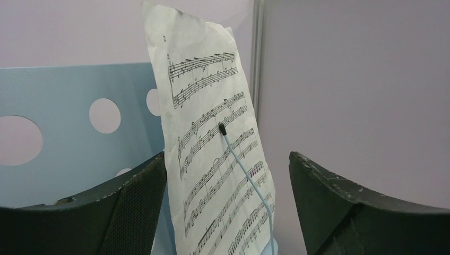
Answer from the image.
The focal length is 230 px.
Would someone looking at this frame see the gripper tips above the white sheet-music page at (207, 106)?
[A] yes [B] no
B

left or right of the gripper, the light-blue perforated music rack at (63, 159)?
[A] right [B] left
B

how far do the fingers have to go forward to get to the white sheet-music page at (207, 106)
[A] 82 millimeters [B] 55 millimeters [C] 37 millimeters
A

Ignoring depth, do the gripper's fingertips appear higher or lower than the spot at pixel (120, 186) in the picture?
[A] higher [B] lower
A

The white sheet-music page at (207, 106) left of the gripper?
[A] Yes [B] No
A

